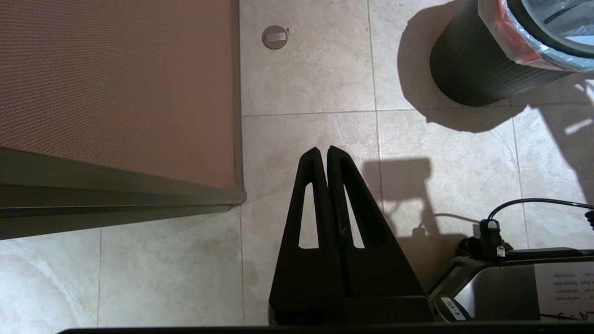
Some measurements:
Operator: From the camera, how far is the spot at pixel 96,265?
Robot: Around 64.3 centimetres
Operator: Estimate the distance from the camera to the spot at pixel 272,144.
Robot: Around 66.6 centimetres
Operator: Give me the range from the camera to the spot at pixel 439,261.
Robot: Around 63.7 centimetres
Operator: Depth reading at the spot at pixel 532,102?
Robot: Around 67.4 centimetres
Operator: What is the distance between the camera and the spot at pixel 285,184?
Robot: Around 65.7 centimetres
Operator: I need to know: is the spot at pixel 336,65 over 100 centimetres from the camera? True or false?
Robot: False
